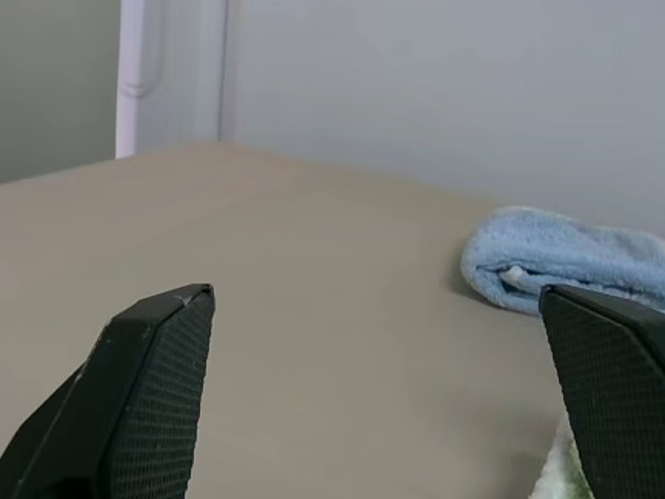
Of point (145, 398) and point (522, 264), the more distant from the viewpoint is point (522, 264).
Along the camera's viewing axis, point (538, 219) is 0.519 meters out.
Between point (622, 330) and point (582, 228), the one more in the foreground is point (622, 330).
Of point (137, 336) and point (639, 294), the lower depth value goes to point (137, 336).
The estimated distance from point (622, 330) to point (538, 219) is 0.463 meters.
